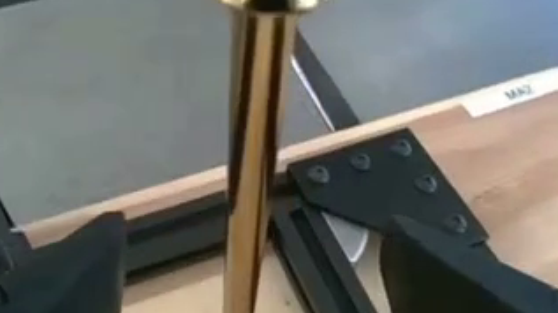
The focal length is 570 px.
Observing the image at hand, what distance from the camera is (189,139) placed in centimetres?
126.1

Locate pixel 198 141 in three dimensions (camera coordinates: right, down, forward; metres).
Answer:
(-0.184, -0.034, 1.260)

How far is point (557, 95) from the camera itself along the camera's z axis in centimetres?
32.4

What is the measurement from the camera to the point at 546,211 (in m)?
0.276

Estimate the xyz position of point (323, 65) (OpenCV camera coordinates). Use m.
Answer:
(0.103, -0.225, 1.430)

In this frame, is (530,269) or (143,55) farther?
(143,55)

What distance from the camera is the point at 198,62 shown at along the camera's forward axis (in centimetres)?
139.8

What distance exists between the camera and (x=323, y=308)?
22.8 cm

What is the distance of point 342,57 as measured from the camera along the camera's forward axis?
145.1 centimetres

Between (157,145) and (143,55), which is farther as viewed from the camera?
(143,55)

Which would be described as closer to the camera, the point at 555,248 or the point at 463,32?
the point at 555,248

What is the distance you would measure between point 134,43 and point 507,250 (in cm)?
129.7

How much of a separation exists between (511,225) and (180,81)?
1.162 metres

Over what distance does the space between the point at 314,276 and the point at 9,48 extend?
1390 millimetres

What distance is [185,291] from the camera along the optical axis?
0.236m

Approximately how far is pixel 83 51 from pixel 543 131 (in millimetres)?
1282

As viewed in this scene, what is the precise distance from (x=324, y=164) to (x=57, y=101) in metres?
1.181

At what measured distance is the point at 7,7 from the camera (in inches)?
57.91

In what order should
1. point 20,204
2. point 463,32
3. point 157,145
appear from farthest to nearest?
point 463,32
point 157,145
point 20,204

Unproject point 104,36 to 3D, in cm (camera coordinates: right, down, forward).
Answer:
(-45.6, -31.5, 142.8)

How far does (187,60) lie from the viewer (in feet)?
4.591

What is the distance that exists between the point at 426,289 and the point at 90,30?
148.6 centimetres

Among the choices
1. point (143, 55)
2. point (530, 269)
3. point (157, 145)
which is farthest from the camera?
point (143, 55)
